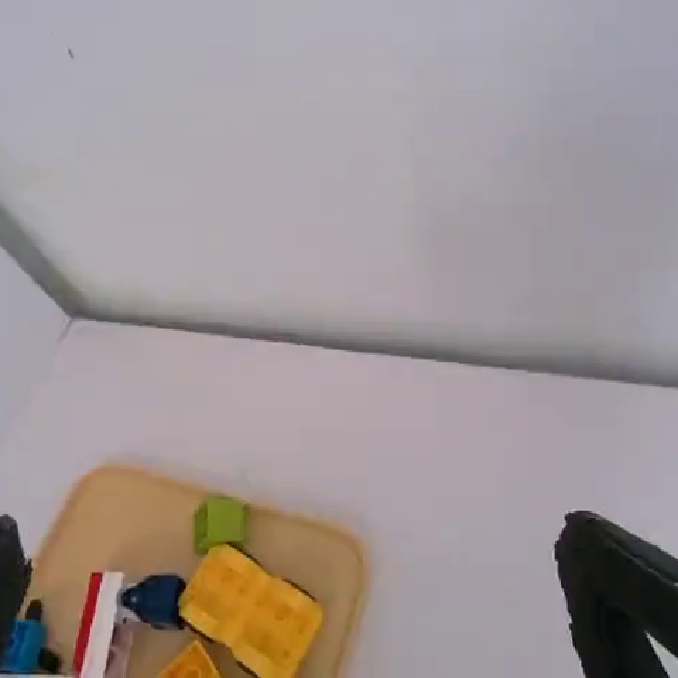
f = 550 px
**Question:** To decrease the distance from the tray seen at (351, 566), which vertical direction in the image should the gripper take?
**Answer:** down

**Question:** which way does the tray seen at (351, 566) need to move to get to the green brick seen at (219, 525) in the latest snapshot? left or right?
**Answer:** left

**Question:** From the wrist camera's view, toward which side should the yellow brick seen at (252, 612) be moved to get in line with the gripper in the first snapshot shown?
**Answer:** right

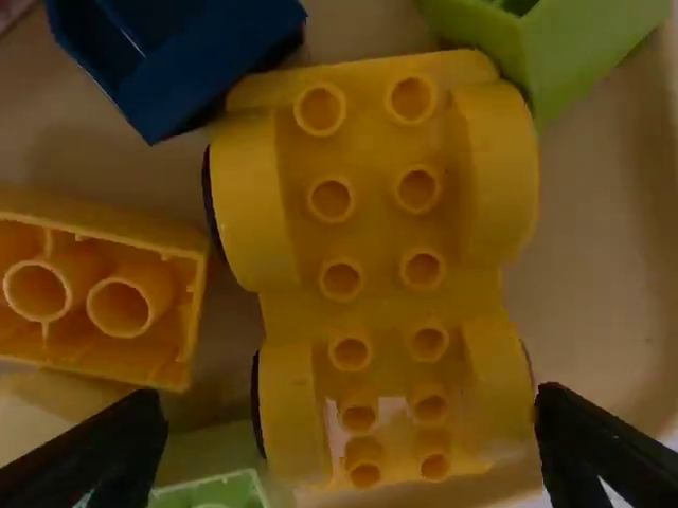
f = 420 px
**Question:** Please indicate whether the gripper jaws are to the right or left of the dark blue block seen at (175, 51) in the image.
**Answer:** right

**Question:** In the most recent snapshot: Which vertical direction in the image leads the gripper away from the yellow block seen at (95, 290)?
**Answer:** down

